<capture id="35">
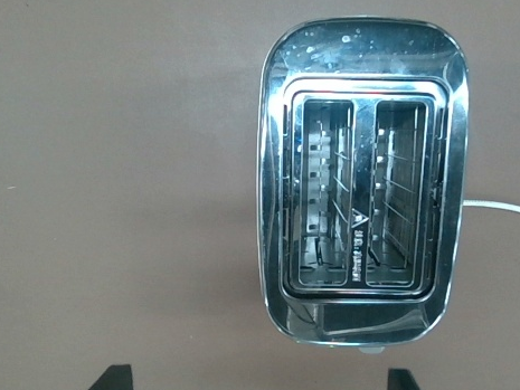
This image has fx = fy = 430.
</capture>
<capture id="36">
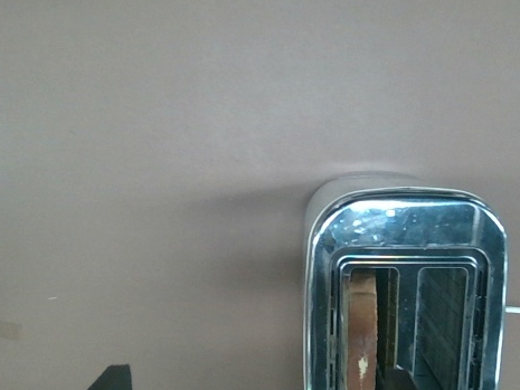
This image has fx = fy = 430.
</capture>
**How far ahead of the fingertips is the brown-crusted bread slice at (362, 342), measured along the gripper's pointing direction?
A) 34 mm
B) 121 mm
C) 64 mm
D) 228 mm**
B)

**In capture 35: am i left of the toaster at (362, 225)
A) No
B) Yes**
B)

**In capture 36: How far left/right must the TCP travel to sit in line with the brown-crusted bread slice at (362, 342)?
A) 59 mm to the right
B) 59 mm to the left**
A)

